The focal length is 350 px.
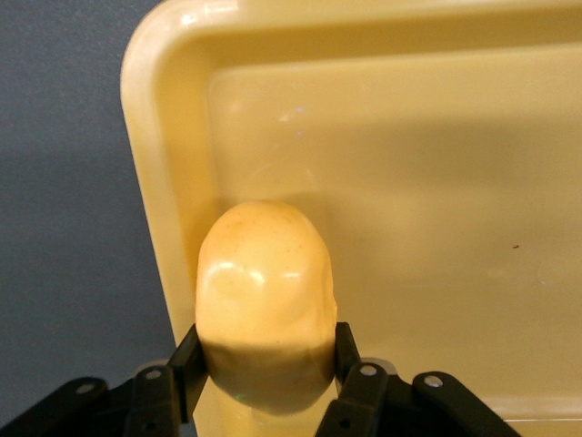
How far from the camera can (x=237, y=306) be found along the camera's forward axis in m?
0.132

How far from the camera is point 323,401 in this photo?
21.7cm

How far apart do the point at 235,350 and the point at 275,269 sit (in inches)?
1.44

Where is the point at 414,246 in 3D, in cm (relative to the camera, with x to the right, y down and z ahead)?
(6.2, 1.2, 18.3)

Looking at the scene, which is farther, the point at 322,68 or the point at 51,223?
the point at 51,223

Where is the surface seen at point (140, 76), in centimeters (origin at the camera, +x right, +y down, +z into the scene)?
(-5.8, -5.5, 13.3)

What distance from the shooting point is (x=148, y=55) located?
0.131m

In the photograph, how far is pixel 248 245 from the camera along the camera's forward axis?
0.130 metres

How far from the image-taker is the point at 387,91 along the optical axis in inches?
6.20

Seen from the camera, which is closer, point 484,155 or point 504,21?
point 504,21

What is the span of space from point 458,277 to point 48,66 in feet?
0.746

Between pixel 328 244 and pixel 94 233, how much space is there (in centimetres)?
12.7

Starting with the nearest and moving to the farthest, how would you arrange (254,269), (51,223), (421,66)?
(254,269) → (421,66) → (51,223)

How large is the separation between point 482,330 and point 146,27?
221 mm

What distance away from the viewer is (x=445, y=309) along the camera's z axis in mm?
195

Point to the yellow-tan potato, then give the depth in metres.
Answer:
(265, 283), 0.128 metres

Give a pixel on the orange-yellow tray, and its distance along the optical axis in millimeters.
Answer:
(436, 181), 171 millimeters

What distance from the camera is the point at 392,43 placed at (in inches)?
5.65

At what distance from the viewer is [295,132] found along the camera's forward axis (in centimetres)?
16.4
